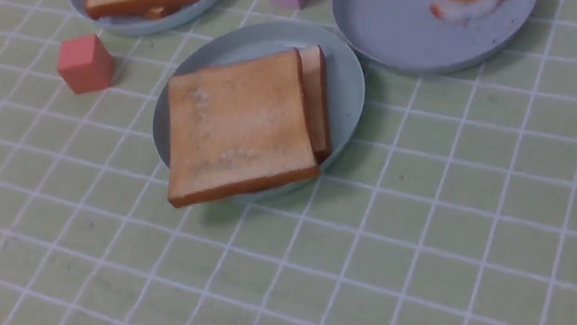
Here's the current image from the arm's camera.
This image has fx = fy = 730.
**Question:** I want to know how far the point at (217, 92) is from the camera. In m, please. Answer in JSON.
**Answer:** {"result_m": 0.599}

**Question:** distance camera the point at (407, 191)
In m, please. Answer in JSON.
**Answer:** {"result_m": 0.558}

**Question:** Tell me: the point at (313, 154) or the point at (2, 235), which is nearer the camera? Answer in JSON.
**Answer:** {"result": "point at (313, 154)"}

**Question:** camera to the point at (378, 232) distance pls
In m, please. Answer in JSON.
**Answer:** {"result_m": 0.544}

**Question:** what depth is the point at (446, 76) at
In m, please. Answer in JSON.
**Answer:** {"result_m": 0.613}

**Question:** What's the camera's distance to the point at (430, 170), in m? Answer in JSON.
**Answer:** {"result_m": 0.564}

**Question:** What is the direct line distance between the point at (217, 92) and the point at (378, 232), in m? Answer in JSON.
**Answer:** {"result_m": 0.175}

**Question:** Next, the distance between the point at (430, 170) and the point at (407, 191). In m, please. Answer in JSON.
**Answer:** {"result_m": 0.026}

